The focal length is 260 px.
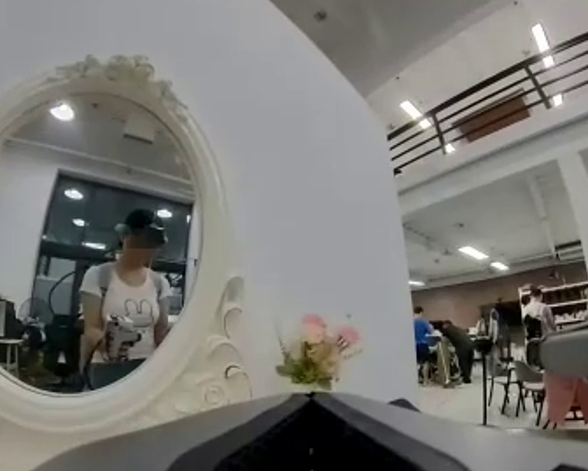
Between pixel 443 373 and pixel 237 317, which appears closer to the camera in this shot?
pixel 237 317

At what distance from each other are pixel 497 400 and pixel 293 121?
4.808 meters

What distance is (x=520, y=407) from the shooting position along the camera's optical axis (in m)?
2.494

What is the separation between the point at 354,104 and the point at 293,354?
114.8 cm

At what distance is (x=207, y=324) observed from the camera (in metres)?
0.455

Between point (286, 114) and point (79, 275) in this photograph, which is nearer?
point (79, 275)

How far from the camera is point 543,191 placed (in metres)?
2.872

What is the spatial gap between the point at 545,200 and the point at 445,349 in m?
3.601

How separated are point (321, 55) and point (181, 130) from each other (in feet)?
3.079

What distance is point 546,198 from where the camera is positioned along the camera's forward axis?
3.009 m

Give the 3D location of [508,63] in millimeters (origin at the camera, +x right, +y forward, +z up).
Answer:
(3553, 3293, 3011)

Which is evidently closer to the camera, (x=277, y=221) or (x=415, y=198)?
(x=277, y=221)

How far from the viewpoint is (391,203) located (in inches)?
43.38

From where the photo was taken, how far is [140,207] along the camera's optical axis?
492mm

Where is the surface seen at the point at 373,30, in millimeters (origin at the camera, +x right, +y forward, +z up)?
(1250, 3684, 3399)

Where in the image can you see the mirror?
[81, 254]

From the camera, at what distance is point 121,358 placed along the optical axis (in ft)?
1.221

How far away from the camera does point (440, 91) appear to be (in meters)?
4.138
